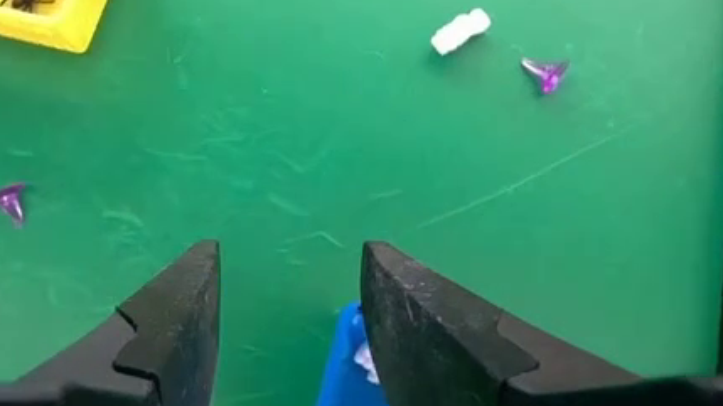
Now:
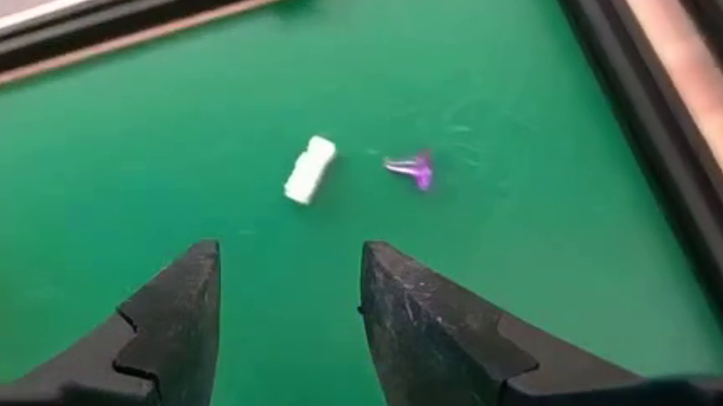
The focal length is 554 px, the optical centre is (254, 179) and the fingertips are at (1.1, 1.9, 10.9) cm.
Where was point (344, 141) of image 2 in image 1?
[498, 26]
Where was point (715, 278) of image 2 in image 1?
out of view
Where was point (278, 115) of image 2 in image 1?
out of view
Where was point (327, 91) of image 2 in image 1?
out of view
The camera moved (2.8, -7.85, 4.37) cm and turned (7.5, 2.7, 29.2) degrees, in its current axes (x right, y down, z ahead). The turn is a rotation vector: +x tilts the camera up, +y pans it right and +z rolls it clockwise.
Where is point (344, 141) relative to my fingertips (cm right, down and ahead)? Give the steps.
Match in image 1: (498, 26)
Lens distortion: small
With the camera's turn undone = (498, 26) rotated by (-7.5, -2.7, -29.2) degrees = (378, 14)
Disparity in y = 14 - 141 = -127 px
Pixels from centre = 14 - 179 = -165 px
Depth = (focal length * move down - pixels from centre * move ahead) / disparity = (554 * (-7.85) - (-165) * 4.37) / (-127) = (-4348.9 - (-721.05)) / (-127) = -3627.85 / (-127) = 28.6 cm
Right of the camera = (x - centre x) * depth / focal length = (344 - 254) * 28.6 / 554 = 4.6 cm
Down from the camera = (y - centre y) * depth / focal length = (141 - 179) * 28.6 / 554 = -2.0 cm
From the fingertips = (right, down, depth) - fingertips = (4.6, -2.0, 28.6) - (1.1, 1.9, 10.9) = (3.5, -3.9, 17.7) cm
If I closed now, would that point be between the fingertips? no
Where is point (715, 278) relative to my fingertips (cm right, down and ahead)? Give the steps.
Match in image 1: out of view, so can't triangulate
Depth ≈ 22.2 cm
Right of the camera ≈ 18.8 cm
Down from the camera ≈ 4.1 cm
From the fingertips = (right, down, depth) - fingertips = (18.8, 4.1, 22.2) - (1.1, 1.9, 10.9) = (17.7, 2.2, 11.3) cm
If I closed now, would that point be between the fingertips? no
